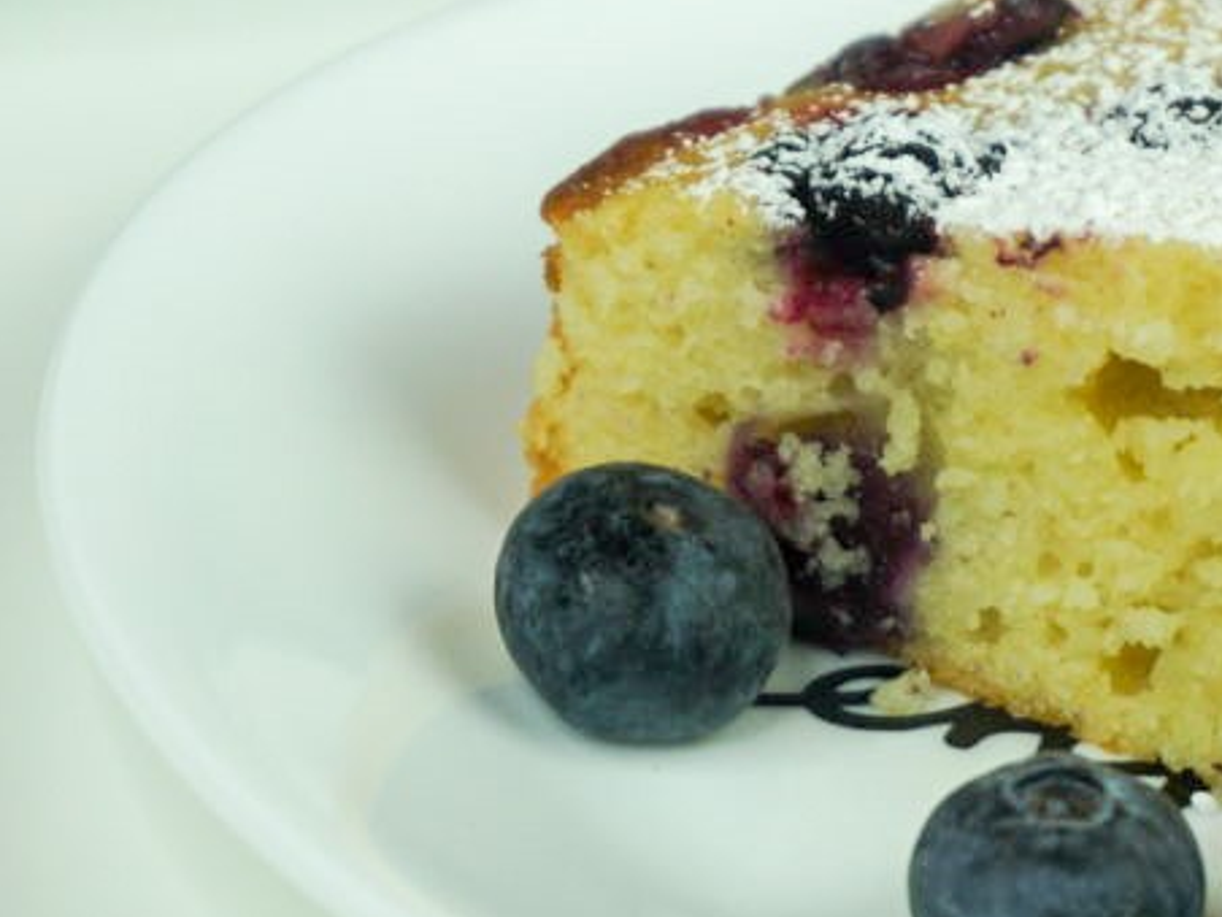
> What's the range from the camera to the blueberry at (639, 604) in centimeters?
27.8cm
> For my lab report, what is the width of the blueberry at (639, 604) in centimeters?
1.7cm
